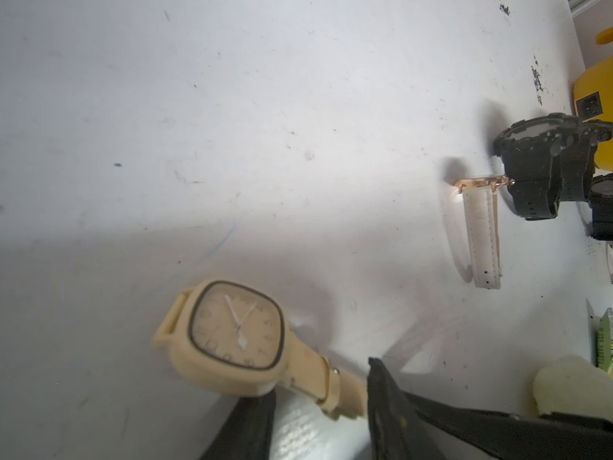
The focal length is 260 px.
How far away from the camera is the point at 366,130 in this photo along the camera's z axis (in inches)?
5.39

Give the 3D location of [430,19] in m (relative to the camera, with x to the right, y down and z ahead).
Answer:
(0.095, -0.151, 0.190)

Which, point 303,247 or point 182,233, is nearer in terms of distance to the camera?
point 182,233

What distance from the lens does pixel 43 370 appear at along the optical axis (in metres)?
0.07

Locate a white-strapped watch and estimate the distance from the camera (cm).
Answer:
[482, 235], 15.0 cm

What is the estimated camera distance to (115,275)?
7.9cm

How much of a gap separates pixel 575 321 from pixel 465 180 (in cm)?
23.0

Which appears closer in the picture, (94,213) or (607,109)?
(94,213)

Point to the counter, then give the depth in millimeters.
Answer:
(192, 119), 95 millimeters

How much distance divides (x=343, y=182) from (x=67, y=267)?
0.10 meters

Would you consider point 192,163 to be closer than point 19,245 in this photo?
No

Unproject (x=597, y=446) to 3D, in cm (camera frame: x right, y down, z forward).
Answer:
(10.5, 7.3, 8.9)

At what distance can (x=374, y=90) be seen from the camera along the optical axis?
145mm

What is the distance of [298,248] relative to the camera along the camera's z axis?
0.11 metres

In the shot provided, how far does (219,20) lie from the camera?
0.10m

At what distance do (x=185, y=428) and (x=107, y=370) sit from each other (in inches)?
1.16

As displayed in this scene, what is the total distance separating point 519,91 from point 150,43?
0.34m

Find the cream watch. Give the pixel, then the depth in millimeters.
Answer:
[227, 358], 73 millimeters

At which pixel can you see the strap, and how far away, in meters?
(303, 370), 0.090 meters

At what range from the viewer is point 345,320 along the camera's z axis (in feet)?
0.38

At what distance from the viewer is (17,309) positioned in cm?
6.9
